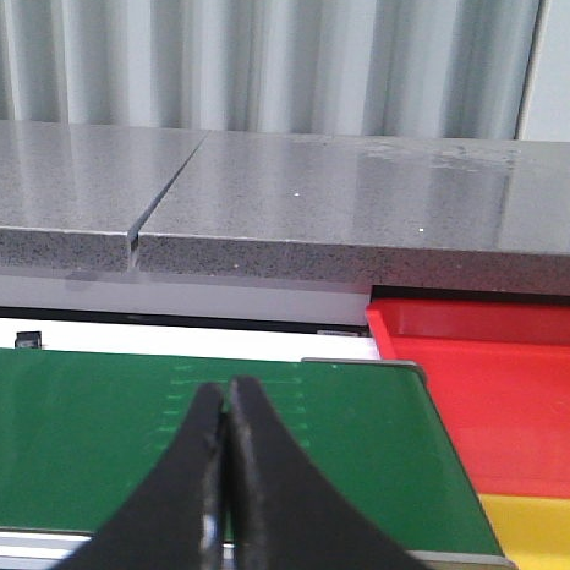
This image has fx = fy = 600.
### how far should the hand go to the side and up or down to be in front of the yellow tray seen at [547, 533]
Right by 17.3 cm, then down by 18.6 cm.

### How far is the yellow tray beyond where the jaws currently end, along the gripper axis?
~16.3 cm.

